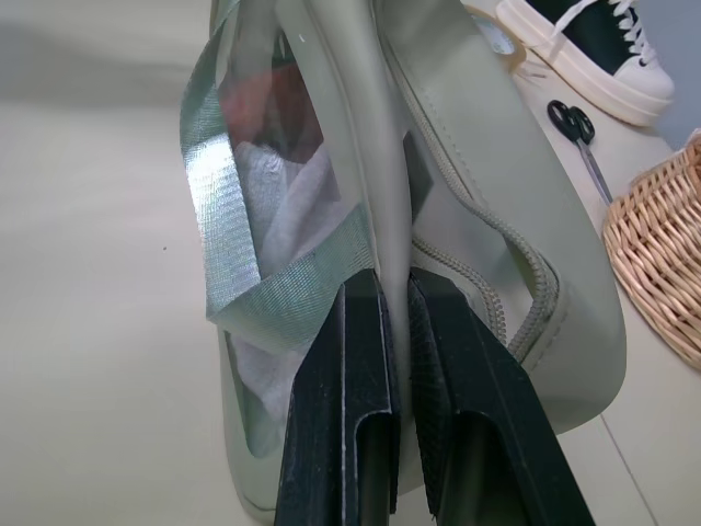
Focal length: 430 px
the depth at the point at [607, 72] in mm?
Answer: 528
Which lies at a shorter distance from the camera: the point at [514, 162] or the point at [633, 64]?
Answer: point at [514, 162]
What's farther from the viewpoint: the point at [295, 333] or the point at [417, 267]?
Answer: point at [295, 333]
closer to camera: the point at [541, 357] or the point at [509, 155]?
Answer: point at [541, 357]
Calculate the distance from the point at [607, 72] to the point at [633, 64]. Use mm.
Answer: 31
